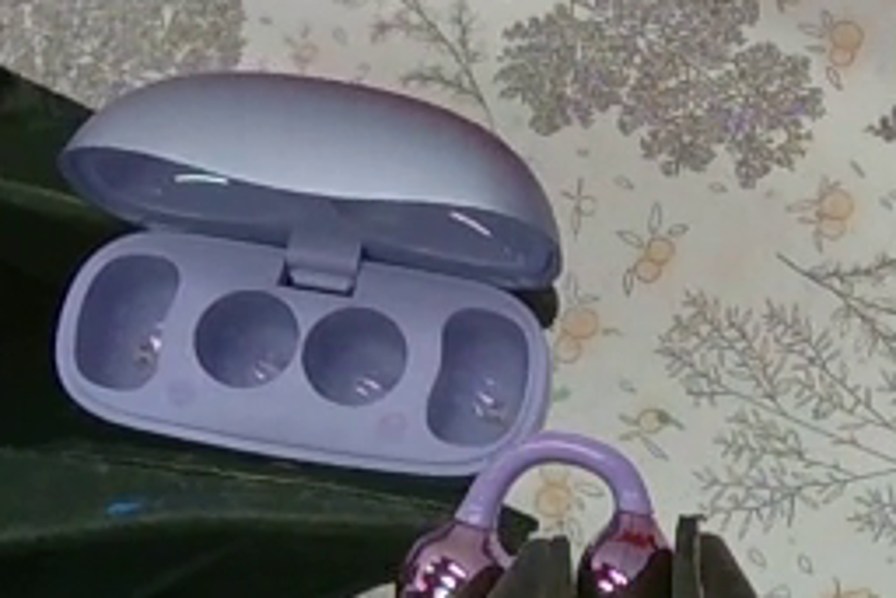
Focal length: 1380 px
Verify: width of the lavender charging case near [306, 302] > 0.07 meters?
no
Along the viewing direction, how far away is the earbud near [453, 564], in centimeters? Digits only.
14.6
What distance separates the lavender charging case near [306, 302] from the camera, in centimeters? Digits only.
17.7
